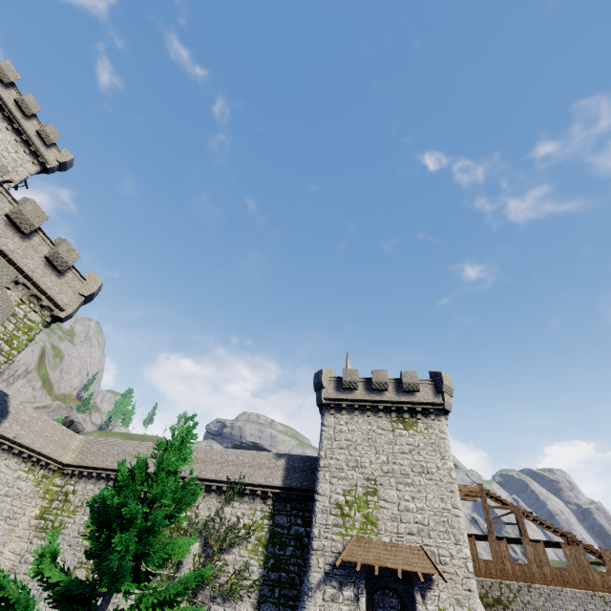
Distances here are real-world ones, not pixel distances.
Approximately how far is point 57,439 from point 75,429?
1883 inches

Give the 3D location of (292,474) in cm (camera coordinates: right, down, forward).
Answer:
(-107, 1410, 2542)

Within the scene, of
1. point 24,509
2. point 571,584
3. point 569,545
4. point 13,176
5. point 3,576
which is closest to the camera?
point 3,576

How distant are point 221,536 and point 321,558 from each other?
880 cm

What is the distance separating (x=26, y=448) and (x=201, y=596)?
1897cm

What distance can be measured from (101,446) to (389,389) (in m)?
28.1

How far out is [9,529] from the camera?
25.0 meters

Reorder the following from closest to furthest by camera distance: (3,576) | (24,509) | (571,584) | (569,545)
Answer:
(3,576) < (571,584) < (569,545) < (24,509)

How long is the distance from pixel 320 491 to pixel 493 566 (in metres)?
11.9

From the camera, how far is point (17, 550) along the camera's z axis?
25078 mm

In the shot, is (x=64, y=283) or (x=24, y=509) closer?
(x=64, y=283)

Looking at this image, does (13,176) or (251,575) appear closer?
(251,575)

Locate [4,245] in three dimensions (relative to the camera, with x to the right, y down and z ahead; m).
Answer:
(-17.32, -3.43, 17.56)

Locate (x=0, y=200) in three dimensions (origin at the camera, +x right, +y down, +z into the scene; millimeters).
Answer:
(-17379, -5956, 17406)

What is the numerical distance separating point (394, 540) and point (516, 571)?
7.76 meters

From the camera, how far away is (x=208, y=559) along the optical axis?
74.6 ft

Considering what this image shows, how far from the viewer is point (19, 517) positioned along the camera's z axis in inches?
1015

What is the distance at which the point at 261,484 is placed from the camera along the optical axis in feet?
82.8

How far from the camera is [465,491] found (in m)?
23.5

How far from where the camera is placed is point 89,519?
7559mm

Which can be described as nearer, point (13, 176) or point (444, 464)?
point (444, 464)

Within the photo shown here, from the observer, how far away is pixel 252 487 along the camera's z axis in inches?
999

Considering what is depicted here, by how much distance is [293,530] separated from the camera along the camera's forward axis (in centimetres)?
2320
